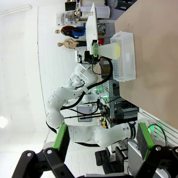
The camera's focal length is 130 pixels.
Input: What distance separates the flask at [111, 50] from the camera?
[A] 78 cm [B] 113 cm
Output: A
Input: Which is further off, the point at [66, 39] or the point at [107, 162]?
[A] the point at [66, 39] [B] the point at [107, 162]
Output: A
Input: i need the depth for the point at [115, 110]
[A] 419 cm [B] 226 cm
Output: B
Input: The point at [21, 132] — depth?
[A] 459 cm [B] 290 cm [C] 727 cm [D] 183 cm
Output: A
